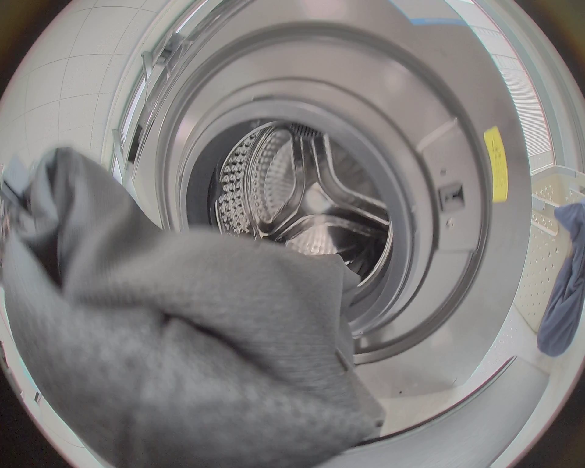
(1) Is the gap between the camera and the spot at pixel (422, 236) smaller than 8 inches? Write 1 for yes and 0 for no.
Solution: 1
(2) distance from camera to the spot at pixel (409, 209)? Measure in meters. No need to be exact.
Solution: About 0.10 meters.
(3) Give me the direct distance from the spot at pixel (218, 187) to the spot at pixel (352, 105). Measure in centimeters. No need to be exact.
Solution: approx 23 centimeters
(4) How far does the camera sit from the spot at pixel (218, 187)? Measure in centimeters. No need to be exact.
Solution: Roughly 25 centimeters.
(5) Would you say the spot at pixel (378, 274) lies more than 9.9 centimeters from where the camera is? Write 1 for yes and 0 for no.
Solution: 1
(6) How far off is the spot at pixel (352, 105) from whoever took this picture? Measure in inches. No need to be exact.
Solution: The depth is 4 inches.
